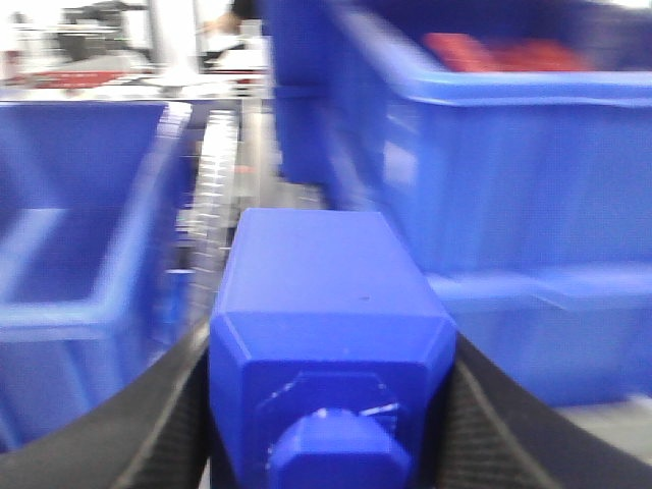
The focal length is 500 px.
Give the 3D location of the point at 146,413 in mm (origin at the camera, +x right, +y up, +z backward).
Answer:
(-27, -28, -77)

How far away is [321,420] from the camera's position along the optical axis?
8.2 centimetres

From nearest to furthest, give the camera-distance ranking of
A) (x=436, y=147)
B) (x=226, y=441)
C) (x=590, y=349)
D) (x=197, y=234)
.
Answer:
(x=226, y=441), (x=436, y=147), (x=590, y=349), (x=197, y=234)

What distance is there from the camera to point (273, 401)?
8.3cm

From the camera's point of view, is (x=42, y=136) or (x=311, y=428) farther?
(x=42, y=136)

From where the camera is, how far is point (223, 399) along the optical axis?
8.9 centimetres

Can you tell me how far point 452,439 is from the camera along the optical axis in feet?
0.284

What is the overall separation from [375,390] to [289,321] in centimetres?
1.9

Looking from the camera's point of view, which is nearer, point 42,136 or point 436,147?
point 436,147

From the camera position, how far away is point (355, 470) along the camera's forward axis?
7.8cm

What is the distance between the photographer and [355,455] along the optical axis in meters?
0.078

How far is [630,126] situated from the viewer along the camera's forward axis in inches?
13.57

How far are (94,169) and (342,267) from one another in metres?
0.744

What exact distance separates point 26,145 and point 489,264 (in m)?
0.670

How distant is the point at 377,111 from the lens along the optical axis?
46.8 cm

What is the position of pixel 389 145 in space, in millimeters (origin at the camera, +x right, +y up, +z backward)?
(53, 69, -418)

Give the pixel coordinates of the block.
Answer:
(327, 294)

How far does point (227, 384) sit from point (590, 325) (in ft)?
1.352
